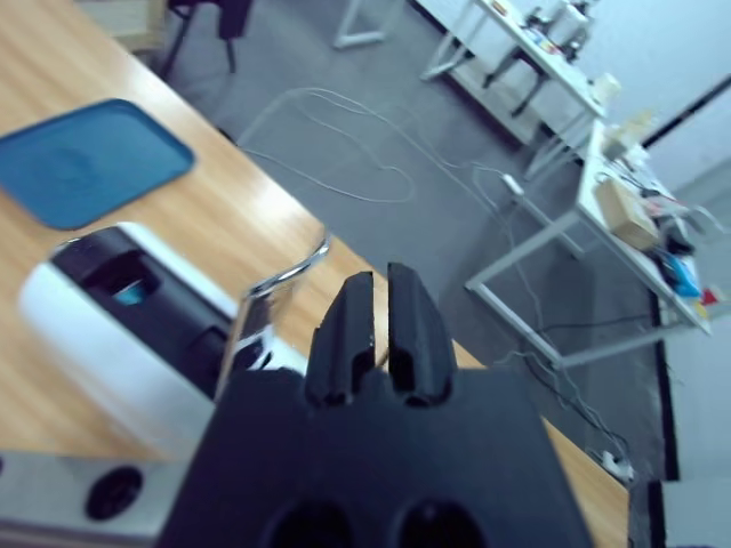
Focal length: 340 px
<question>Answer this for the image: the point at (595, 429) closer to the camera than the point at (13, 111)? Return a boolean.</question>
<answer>False</answer>
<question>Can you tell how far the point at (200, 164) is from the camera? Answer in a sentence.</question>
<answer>The point at (200, 164) sits about 0.57 m away.</answer>
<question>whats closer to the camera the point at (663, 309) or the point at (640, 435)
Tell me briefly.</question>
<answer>The point at (640, 435).</answer>
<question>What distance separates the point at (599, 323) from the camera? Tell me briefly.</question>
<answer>About 2.48 m from the camera.</answer>
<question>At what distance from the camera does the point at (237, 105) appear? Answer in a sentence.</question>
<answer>That's 1.76 m.</answer>
